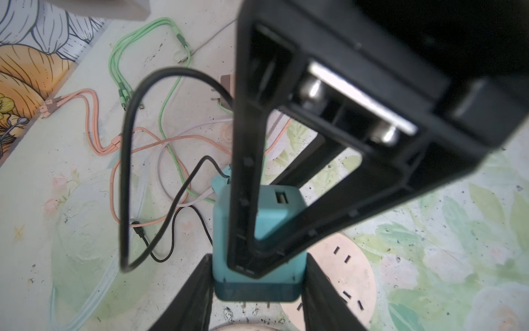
Move the end effector until it points at the teal charger at (276, 221) — how far in each direction, sideways and vertical?
Answer:
Right by 8 millimetres, up by 32 millimetres
